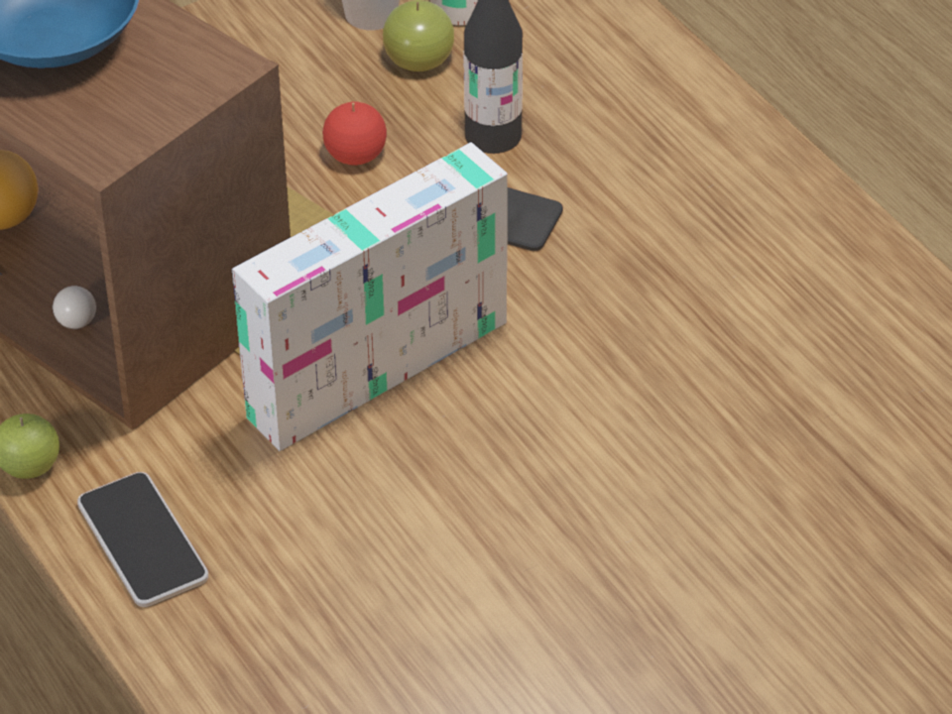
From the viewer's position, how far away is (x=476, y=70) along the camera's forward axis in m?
2.892

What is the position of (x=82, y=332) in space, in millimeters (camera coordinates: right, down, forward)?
(-382, -24, 2775)

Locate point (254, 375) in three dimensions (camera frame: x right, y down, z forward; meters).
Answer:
(-0.205, 0.017, 2.645)

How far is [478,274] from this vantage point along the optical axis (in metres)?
2.719

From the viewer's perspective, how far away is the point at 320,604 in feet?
8.388

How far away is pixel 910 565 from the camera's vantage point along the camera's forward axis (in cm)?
258.4

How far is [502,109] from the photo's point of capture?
9.594 feet

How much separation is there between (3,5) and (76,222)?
0.314m

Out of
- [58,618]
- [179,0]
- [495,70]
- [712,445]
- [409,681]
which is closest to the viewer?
[409,681]

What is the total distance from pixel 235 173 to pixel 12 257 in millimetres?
337

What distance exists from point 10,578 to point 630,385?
970 mm

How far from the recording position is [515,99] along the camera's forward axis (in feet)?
9.599

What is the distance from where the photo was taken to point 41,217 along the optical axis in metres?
2.887

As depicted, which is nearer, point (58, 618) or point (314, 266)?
point (314, 266)

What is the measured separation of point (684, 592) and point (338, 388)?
0.384 m

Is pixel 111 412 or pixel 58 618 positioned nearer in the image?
pixel 111 412

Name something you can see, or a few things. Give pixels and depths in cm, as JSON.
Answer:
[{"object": "box", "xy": [372, 295], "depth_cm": 263.1}, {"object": "phone", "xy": [143, 538], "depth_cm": 260.0}]

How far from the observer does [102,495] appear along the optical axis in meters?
2.636
